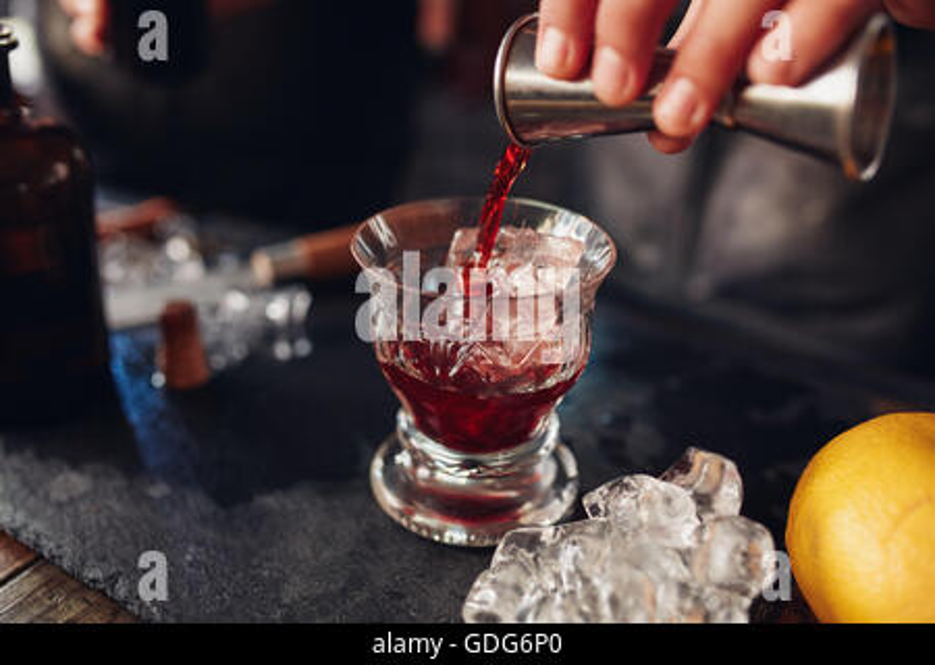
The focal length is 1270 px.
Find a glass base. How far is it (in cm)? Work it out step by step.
Pixel: (472, 485)
Edges: (370, 485), (576, 487)
Apparent span = √((576 - 370)² + (487 - 485)²) = 206 px
Real span ≈ 6.0 cm
Depth = focal length × real span / apparent span = 1270 × 6.0 / 206 = 37.0 cm
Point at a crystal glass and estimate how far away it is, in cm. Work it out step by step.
Pixel: (476, 362)
Edges: (468, 545), (481, 200)
Apparent span = √((481 - 468)² + (545 - 200)²) = 345 px
Real span ≈ 9.9 cm
Depth = focal length × real span / apparent span = 1270 × 9.9 / 345 = 36.4 cm
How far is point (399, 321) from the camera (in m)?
0.35
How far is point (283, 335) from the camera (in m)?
0.47
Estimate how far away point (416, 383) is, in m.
0.36
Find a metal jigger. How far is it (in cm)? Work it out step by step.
Pixel: (753, 107)
Edges: (495, 94), (894, 102)
Apparent span = √((894 - 495)² + (102 - 94)²) = 399 px
Real span ≈ 9.8 cm
Depth = focal length × real span / apparent span = 1270 × 9.8 / 399 = 31.2 cm
